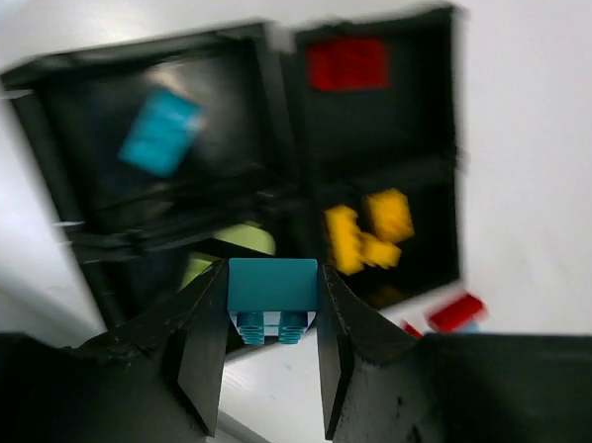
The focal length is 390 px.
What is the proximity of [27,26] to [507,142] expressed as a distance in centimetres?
46.6

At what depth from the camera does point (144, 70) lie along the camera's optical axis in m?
0.299

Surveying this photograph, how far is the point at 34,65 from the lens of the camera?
0.219 meters

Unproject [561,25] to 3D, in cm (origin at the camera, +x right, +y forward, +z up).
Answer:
(28.8, 42.7, 21.3)

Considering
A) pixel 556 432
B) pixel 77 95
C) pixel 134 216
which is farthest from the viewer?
pixel 134 216

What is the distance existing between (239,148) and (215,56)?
0.249 ft

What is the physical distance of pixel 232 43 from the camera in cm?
24.8

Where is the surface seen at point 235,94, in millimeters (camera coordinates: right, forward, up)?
(-51, 327, 107)

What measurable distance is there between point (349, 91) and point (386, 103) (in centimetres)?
4.1

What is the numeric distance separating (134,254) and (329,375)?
0.202 m

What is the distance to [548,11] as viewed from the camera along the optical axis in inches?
16.38

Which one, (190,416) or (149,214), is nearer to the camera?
(190,416)

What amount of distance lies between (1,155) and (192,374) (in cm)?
29.1

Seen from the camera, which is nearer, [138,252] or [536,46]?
[138,252]

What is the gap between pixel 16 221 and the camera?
30.0 cm

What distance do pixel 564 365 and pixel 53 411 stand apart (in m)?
0.051

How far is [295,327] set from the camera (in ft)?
0.465

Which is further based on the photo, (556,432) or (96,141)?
(96,141)

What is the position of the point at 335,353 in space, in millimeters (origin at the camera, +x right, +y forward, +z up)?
(8, 83, -29)

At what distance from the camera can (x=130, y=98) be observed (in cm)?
30.1

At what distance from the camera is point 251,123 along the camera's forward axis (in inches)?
13.30

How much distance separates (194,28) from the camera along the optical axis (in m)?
0.305

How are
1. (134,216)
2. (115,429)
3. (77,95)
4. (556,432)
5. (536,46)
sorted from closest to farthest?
1. (556,432)
2. (115,429)
3. (77,95)
4. (134,216)
5. (536,46)
